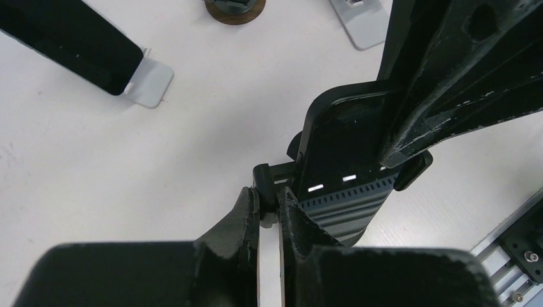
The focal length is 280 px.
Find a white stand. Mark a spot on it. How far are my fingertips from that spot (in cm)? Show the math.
Where the fingertips would meet: pixel (272, 191), depth ~ 14.9 cm
White stand: pixel (146, 89), depth ~ 38.4 cm
Ahead = object depth - fingertip depth = 38.4 - 14.9 = 23.5 cm
Right of the fingertips ~ -17.7 cm
Down from the fingertips ~ -11.2 cm
Distance = sqrt(ahead**2 + right**2 + down**2) = sqrt(23.5**2 + (-17.7)**2 + (-11.2)**2) = 31.5 cm
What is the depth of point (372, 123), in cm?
11.7
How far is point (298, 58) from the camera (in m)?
0.402
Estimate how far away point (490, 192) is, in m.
0.371
